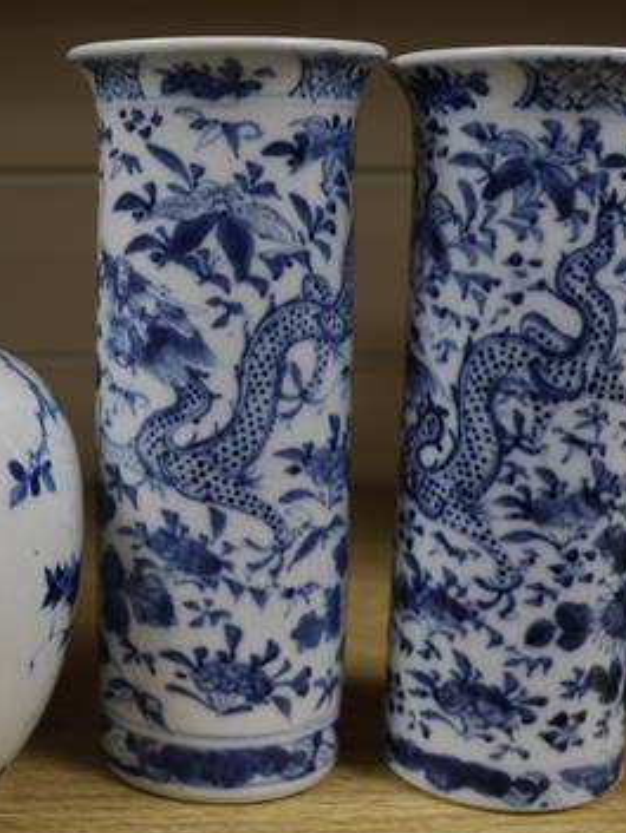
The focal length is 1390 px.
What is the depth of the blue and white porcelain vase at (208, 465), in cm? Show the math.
Endpoints: (227, 38), (227, 802)
Actual size: about 34.1 cm
Size in pixels = 802 - 38 = 764 px
Depth = focal length * actual size / size in pixels = 1390 * 34.1 / 764 = 62.0 cm
